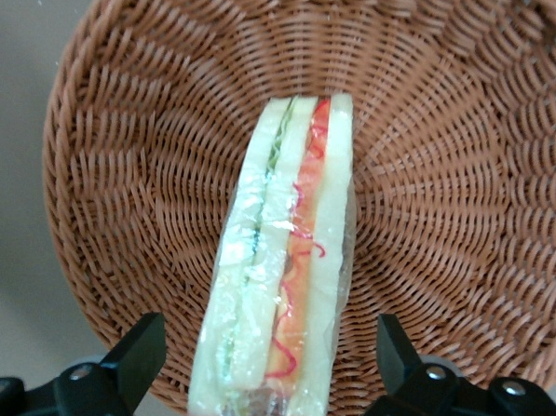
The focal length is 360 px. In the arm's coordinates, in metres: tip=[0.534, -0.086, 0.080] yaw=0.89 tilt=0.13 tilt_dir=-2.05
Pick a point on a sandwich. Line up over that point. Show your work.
Sandwich: at (288, 253)
Spot straight below the gripper: (273, 318)
Gap right in the picture ≈ 0.010 m
Gap up in the picture ≈ 0.038 m
Picture right, in the arm's axes = (cos(yaw), sin(yaw)) = (cos(0.89), sin(0.89)) = (0.629, 0.777)
Picture up, in the arm's axes = (-sin(yaw), cos(yaw)) = (-0.777, 0.629)
Move = gap right * picture right + gap up * picture up = 0.010 * (0.629, 0.777) + 0.038 * (-0.777, 0.629) = (-0.023, 0.032) m
New position = tip + move = (0.534, -0.086) + (-0.023, 0.032) = (0.511, -0.054) m
Length of the move = sqrt((-0.023)^2 + 0.032^2) = 0.039 m
Already lined up (within 0.02 m)? 0.039 >= 0.02, so no
